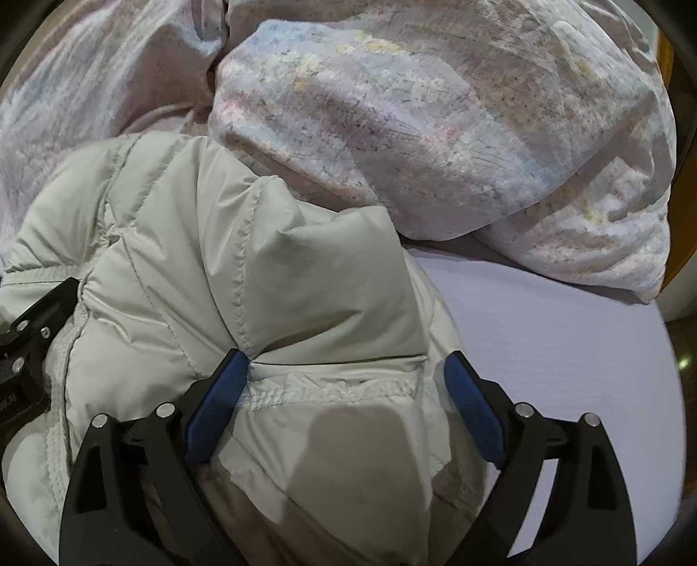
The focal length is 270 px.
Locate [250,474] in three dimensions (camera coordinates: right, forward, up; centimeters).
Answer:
(-3.7, 7.8, -7.2)

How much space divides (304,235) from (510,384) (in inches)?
6.20

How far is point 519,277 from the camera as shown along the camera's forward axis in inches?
7.67

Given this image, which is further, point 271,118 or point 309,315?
point 271,118

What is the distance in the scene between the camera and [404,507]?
71 mm

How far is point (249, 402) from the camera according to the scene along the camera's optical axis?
0.096m

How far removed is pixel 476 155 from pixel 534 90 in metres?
0.068

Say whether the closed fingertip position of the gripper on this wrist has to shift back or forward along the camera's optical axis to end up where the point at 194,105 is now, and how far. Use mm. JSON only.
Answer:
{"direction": "forward", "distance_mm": 31}

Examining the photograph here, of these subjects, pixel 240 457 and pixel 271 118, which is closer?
pixel 240 457

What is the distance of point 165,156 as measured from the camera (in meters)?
0.106

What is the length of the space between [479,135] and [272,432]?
18.7cm

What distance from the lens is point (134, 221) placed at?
0.098 metres

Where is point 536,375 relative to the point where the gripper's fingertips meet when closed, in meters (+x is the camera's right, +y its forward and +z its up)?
(0.134, 0.019, -0.029)

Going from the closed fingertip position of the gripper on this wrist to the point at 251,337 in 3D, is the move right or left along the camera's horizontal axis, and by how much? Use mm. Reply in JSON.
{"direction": "left", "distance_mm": 41}

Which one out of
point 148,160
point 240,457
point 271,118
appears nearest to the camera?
point 240,457

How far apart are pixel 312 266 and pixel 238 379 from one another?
2.15 inches

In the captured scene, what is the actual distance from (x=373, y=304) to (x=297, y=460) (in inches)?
2.60

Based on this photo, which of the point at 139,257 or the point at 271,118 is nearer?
the point at 139,257

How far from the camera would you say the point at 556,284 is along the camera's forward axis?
0.198 m

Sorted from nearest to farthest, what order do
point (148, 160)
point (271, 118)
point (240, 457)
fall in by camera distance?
point (240, 457), point (148, 160), point (271, 118)

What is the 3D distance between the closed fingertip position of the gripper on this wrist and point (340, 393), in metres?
0.032

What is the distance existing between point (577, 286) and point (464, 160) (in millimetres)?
195

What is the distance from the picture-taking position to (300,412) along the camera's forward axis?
94 millimetres

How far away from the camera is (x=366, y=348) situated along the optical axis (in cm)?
10.5

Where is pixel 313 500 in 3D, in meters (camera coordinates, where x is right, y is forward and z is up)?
(-0.012, 0.072, -0.077)

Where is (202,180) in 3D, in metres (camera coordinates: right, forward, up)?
(-0.068, 0.105, 0.049)

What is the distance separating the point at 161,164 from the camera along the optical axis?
10.4 cm
